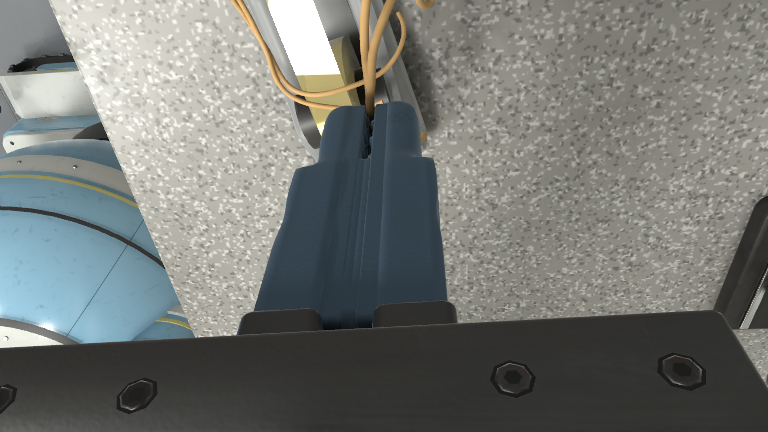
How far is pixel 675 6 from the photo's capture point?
28.6 cm

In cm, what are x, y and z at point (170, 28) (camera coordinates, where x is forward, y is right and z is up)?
(30.1, -11.6, 10.2)

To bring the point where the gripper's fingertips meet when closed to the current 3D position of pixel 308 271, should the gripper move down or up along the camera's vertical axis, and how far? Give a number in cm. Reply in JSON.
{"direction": "down", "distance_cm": 2.8}

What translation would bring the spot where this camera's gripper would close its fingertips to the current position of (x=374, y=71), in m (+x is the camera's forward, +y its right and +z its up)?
(-0.017, 0.000, 0.017)

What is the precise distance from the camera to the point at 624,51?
301mm

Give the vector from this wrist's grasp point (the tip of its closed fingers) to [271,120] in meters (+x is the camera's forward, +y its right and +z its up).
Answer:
(0.180, -0.066, 0.039)

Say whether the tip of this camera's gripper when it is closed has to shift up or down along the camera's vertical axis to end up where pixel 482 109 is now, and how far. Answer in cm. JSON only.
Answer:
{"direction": "up", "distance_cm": 4.4}

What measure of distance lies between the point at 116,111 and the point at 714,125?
356 millimetres

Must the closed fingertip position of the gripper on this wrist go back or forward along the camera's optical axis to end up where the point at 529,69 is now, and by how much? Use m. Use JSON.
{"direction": "forward", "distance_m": 0.156}

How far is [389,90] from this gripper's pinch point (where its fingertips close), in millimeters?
123

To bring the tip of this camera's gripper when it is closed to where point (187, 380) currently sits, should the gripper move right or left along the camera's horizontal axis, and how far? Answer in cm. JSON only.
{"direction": "left", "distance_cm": 2.1}

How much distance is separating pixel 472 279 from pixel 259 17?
0.779 feet

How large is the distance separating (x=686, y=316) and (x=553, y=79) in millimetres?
269

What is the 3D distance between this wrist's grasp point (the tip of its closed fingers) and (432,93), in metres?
0.177

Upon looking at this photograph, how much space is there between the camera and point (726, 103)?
1.041 feet

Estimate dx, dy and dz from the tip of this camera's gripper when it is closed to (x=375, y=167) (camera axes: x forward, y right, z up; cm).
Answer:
(-3.4, 0.0, -0.8)

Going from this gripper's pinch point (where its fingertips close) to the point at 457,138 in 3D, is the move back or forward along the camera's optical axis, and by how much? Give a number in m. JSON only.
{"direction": "forward", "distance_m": 0.184}

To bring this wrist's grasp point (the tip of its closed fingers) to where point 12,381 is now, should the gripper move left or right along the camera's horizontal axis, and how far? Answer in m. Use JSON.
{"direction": "left", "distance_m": 0.044}

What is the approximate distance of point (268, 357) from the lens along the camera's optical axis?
67 millimetres

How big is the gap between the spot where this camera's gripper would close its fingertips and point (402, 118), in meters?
0.020
